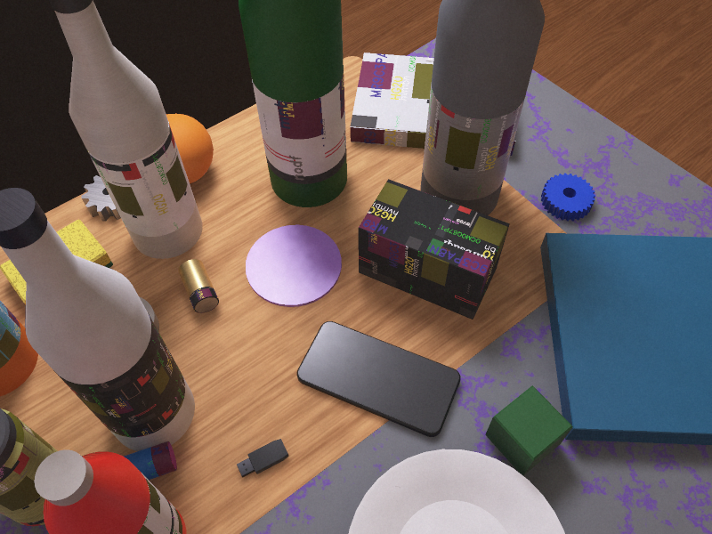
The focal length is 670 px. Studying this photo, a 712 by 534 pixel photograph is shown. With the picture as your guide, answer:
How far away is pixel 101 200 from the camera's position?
733 millimetres

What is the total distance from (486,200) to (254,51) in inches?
11.14

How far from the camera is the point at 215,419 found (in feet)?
2.01

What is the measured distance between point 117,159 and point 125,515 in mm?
300

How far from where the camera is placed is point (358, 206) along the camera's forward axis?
74.6cm

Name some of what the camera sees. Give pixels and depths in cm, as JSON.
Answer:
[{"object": "phone", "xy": [380, 378], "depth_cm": 62.4}, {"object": "box", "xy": [430, 247], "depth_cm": 61.8}, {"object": "coaster", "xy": [293, 265], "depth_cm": 69.9}, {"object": "block", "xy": [528, 430], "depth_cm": 55.6}]

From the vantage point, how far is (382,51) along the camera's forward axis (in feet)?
6.98

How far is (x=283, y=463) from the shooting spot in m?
0.59

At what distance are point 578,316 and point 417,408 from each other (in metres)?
0.18

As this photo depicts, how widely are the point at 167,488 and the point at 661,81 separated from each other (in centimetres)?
196.8

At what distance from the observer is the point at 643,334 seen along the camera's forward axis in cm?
62.4

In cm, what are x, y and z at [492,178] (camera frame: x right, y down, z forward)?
(13.8, -9.0, 67.9)

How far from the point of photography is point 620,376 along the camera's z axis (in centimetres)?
60.0

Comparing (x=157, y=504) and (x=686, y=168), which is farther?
(x=686, y=168)

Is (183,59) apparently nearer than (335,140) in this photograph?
No

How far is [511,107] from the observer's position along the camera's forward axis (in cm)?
60.0

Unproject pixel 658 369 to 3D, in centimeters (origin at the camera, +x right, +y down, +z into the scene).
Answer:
(27.2, 9.3, 60.4)

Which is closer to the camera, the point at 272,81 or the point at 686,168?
the point at 272,81
